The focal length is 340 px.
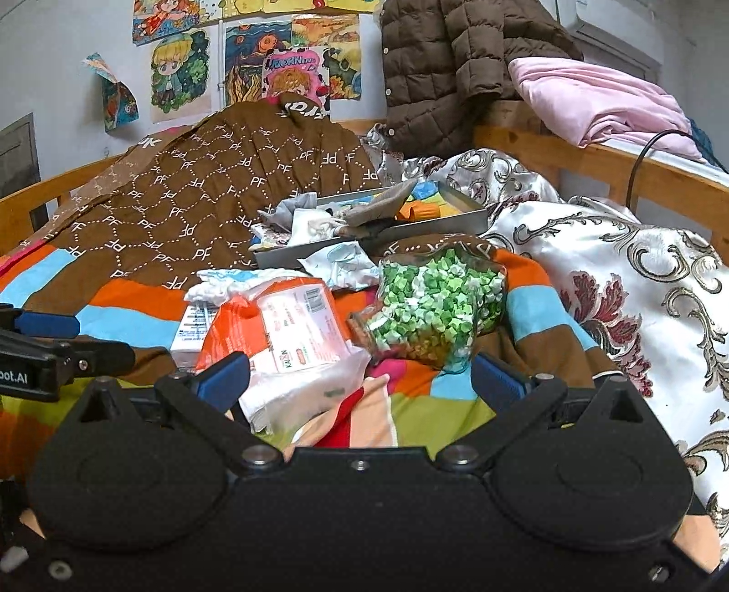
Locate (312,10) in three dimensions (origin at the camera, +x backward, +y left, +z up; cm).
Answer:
(-105.8, 25.0, 124.6)

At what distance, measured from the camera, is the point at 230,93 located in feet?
3.789

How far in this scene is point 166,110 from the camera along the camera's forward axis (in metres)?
1.106

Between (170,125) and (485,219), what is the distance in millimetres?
1356

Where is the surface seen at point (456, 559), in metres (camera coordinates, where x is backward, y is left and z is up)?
(-0.035, -0.012, -0.037)

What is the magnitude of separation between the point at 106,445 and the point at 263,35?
1.586 meters

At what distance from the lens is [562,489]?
4.4 cm

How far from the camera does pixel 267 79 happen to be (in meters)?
1.165

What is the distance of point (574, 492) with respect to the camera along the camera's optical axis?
0.043 meters

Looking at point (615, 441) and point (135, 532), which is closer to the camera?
point (135, 532)

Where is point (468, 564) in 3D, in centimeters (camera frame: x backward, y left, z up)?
(-3.4, -1.4, -3.7)

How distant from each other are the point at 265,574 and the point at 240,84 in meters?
1.551

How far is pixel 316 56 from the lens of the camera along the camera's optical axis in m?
1.165

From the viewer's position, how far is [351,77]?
123.6cm

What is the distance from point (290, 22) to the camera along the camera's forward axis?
1.067 m

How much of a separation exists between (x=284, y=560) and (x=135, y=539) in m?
0.024

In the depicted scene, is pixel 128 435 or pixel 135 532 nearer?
pixel 135 532

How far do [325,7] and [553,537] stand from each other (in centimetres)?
167.4

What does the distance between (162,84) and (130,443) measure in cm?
162.6

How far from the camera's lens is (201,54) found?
3.399ft
